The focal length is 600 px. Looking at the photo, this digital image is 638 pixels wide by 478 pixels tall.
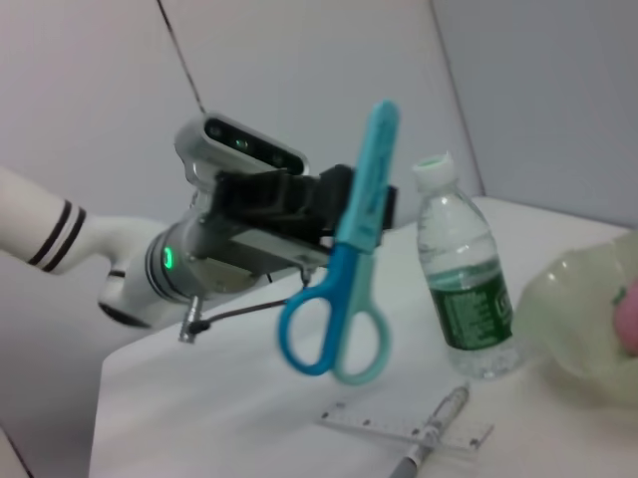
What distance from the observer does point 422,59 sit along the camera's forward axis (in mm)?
866

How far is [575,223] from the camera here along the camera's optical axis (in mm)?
719

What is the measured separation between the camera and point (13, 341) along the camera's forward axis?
2.605ft

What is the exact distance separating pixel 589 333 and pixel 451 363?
0.373ft

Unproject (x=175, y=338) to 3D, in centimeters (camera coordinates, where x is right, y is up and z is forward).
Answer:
(-19.4, -12.7, 78.7)

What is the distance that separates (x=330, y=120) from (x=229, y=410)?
455 millimetres

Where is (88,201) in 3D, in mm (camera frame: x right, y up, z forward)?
(-315, 52, 807)

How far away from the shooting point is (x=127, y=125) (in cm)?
80.7

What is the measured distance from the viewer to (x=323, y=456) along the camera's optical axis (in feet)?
1.503

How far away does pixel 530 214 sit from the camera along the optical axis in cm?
79.3

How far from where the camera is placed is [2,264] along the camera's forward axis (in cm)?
77.5

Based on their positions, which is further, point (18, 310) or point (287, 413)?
point (18, 310)

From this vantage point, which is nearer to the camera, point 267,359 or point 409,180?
point 267,359

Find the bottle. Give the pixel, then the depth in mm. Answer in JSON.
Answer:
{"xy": [464, 289], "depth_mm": 460}

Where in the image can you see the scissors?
(344, 289)

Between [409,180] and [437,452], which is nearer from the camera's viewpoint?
[437,452]

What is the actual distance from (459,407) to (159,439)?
0.277 meters

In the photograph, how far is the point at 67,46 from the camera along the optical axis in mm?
769

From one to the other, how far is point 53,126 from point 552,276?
0.628 m
